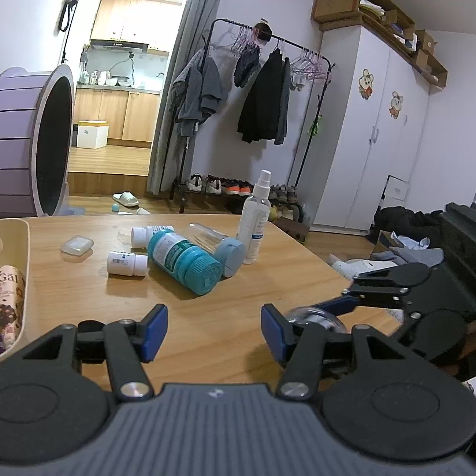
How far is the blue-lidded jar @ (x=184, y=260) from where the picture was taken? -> Somewhere near 30.2 centimeters.
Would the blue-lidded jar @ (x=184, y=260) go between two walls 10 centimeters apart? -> yes
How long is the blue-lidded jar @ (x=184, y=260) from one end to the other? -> I'd guess 9.8 centimeters.
